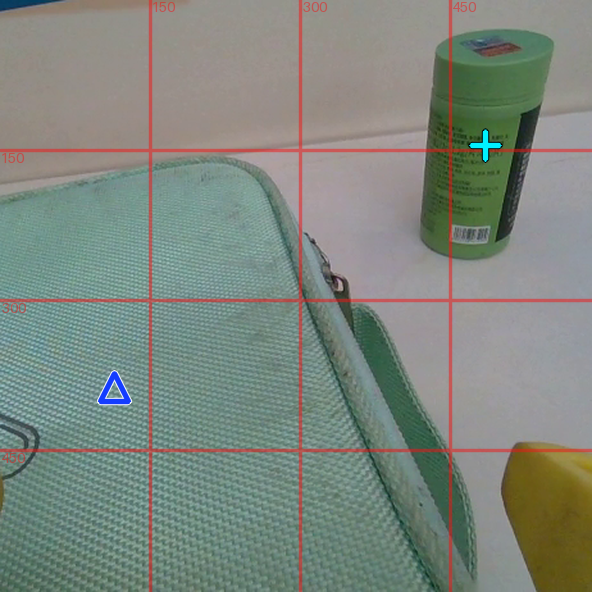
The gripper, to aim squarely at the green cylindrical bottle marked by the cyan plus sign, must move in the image up.
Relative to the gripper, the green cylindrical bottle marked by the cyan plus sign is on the right.
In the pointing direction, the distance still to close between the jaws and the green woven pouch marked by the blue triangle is 3.9 cm.
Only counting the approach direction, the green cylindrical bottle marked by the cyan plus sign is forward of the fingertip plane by 17.3 cm.
